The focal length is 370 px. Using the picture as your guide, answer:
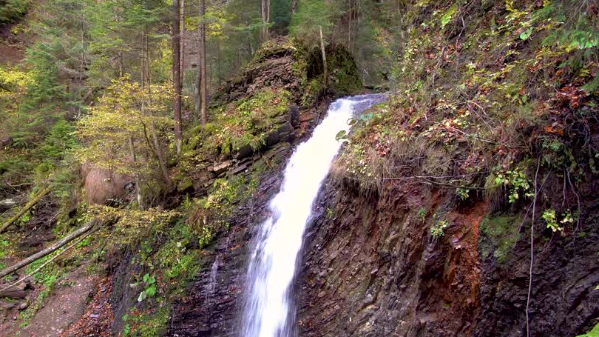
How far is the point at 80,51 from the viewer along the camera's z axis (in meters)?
14.6

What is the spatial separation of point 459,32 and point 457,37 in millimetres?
133

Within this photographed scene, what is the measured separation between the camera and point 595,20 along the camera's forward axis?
432 centimetres

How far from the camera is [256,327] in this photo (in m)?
6.72

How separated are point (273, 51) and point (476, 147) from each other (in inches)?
365

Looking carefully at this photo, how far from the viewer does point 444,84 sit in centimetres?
625

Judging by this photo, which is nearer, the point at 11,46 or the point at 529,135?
the point at 529,135

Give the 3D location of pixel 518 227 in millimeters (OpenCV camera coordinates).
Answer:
(2375, 658, 4538)

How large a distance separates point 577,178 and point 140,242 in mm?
9238

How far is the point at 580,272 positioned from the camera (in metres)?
4.09

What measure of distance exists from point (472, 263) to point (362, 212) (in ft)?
6.68

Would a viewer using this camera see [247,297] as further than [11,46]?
No

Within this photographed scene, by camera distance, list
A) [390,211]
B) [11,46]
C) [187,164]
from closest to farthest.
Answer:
[390,211]
[187,164]
[11,46]

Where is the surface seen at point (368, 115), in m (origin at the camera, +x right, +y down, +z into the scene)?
(1.29, -1.06, 7.66)

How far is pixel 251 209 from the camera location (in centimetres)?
854

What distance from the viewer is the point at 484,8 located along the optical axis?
6623 mm

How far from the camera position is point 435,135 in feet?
18.4

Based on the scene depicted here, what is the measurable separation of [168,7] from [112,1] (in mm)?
1689

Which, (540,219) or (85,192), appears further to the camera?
(85,192)

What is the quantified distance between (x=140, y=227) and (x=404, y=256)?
7.29 metres

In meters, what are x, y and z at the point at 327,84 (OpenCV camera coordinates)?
(0.87, -2.96, 13.27)

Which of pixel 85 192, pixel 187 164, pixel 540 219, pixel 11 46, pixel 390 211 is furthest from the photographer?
pixel 11 46

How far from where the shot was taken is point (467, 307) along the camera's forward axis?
15.6 feet
